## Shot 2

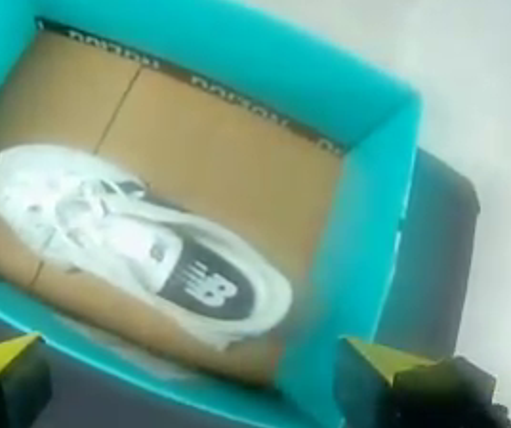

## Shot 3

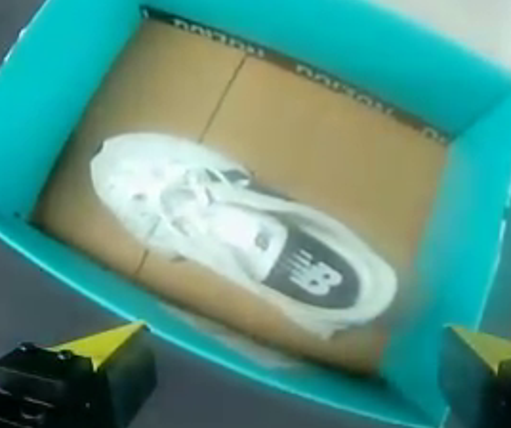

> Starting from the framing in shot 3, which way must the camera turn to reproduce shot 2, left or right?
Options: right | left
right
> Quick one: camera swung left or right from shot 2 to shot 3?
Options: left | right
left
